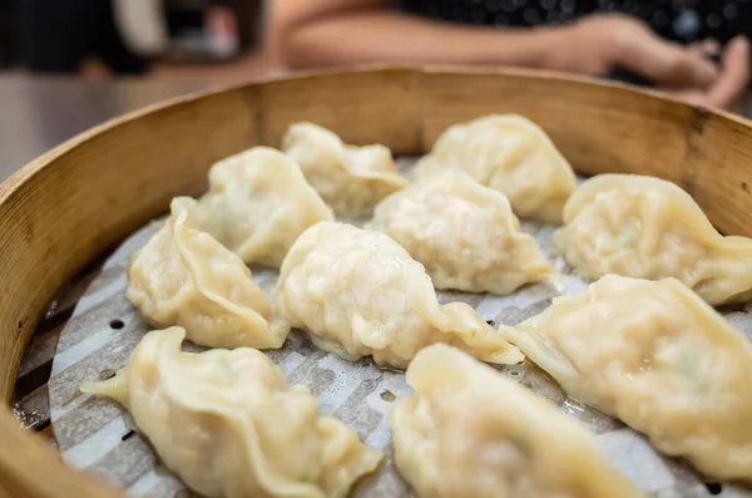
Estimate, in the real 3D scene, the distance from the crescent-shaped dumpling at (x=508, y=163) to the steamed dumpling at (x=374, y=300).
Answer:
10.4 centimeters
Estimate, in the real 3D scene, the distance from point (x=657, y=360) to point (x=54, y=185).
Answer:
21.4 centimeters
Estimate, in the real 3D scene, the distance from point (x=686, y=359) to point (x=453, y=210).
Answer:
10.4 centimeters
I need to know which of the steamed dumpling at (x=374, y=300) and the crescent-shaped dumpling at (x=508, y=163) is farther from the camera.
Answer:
the crescent-shaped dumpling
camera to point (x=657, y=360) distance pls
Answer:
35.0 centimeters
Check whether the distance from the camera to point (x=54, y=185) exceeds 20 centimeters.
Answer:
yep
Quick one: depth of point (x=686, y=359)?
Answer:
34.6 centimeters
